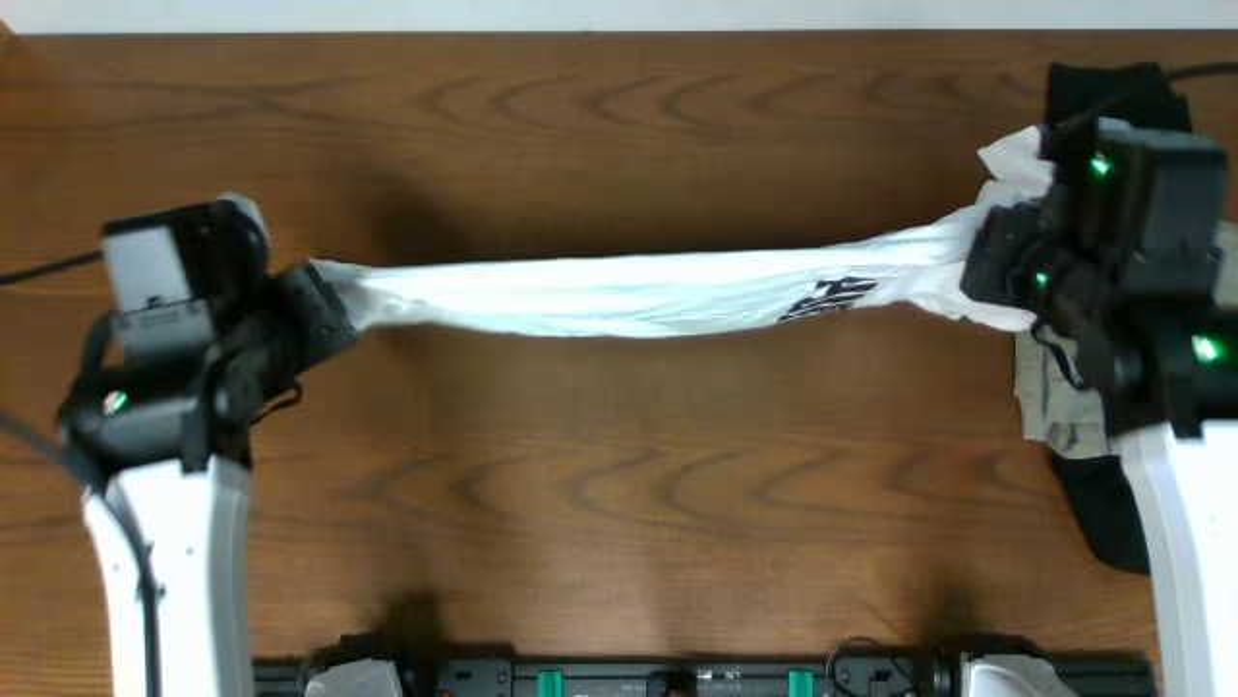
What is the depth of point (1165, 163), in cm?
44.3
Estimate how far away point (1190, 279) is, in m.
0.464
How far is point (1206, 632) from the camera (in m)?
0.402
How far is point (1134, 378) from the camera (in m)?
0.434
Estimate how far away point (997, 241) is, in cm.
58.3
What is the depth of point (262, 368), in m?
0.538
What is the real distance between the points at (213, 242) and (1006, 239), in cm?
49.5
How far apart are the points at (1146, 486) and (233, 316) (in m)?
0.524
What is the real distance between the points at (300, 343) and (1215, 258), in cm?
54.3
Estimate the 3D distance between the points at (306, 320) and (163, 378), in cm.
17.1
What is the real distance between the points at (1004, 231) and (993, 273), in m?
0.029
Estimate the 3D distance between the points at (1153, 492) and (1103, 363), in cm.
6.7
